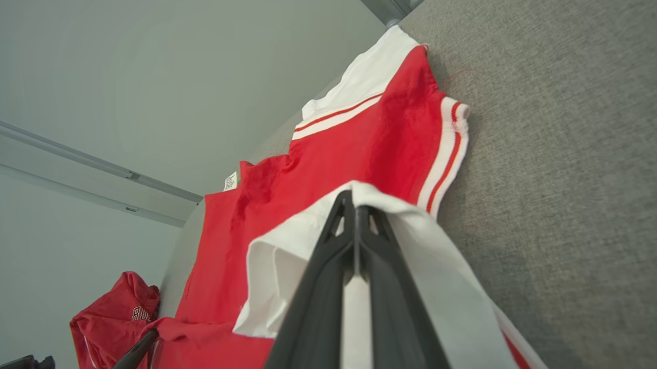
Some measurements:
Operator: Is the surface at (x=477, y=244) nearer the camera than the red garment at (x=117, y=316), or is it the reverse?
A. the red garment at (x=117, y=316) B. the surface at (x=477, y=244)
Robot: B. the surface at (x=477, y=244)
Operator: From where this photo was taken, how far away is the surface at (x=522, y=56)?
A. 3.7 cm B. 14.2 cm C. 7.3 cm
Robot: B. 14.2 cm
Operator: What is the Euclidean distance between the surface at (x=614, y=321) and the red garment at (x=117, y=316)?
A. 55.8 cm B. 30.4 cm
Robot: A. 55.8 cm
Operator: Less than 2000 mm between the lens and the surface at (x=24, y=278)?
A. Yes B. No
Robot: A. Yes
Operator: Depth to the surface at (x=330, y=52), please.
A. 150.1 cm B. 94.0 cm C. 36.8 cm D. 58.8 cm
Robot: D. 58.8 cm
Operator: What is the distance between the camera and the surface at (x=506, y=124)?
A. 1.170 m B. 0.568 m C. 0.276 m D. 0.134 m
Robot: D. 0.134 m
